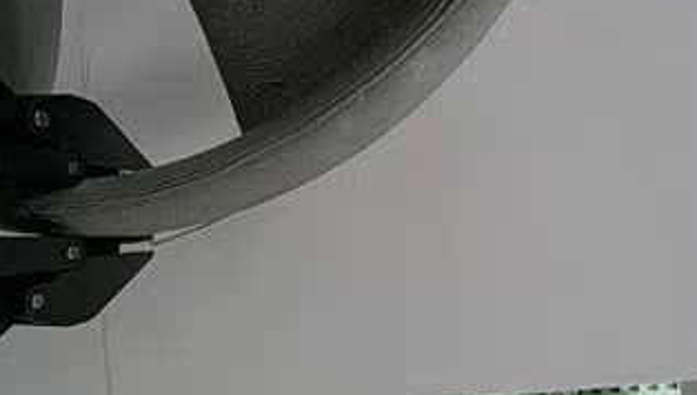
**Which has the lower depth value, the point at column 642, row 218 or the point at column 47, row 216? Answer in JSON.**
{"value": "point at column 47, row 216"}

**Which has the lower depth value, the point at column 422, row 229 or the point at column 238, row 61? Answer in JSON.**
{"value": "point at column 238, row 61"}

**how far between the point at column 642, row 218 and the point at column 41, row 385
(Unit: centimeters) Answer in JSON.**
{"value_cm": 51.2}

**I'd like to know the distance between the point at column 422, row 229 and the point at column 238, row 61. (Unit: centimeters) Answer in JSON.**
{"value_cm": 27.2}

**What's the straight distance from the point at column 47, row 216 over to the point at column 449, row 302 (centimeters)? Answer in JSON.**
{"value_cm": 31.9}

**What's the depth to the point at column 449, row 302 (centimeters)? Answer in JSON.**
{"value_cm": 38.2}

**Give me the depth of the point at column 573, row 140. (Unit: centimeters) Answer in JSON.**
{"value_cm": 38.2}

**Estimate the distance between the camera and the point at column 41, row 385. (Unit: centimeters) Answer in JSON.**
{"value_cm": 39.2}

